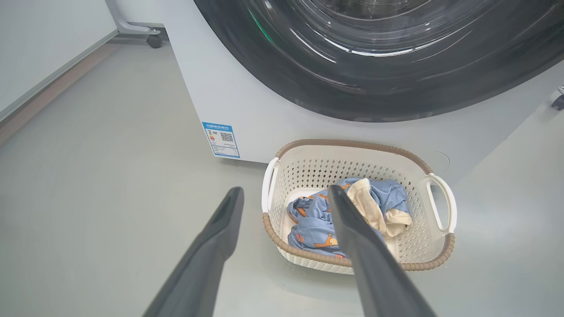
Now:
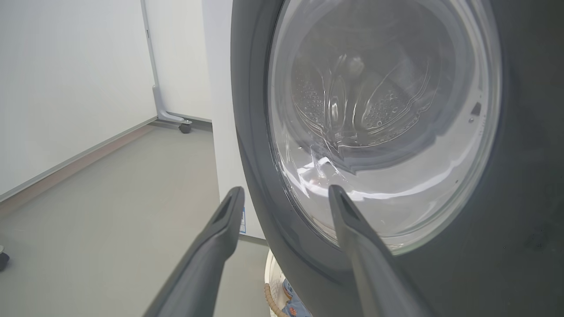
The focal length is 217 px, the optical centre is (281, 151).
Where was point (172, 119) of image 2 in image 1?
[137, 30]
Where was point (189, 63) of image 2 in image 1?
out of view
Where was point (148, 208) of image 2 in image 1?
[125, 140]
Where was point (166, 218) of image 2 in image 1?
[147, 148]
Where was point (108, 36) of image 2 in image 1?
out of view
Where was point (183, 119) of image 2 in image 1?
[149, 30]
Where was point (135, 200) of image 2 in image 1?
[109, 133]
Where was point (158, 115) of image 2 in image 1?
[119, 28]
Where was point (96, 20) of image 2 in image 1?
out of view
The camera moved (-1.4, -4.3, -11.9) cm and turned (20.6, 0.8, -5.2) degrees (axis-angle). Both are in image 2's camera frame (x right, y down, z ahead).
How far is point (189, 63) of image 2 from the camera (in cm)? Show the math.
Same point in image 1: out of view, so can't triangulate
Estimated depth ≈ 91.5 cm
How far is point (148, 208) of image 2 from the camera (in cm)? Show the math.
Same point in image 1: (125, 140)
Lens distortion: small
Corrected for the turn = (125, 140) rotated by (-20.6, -0.8, 5.2) degrees = (113, 205)
Disparity in x = 113 - 148 = -35 px
Pixels from centre = 113 - 281 = -168 px
Depth = (focal length · move right - pixels from centre · move ahead) / disparity = (217 · (-1.4) - (-168) · (-11.9)) / (-35) = (-303.8 - 1999.2) / (-35) = -2303 / (-35) = 65.8 cm
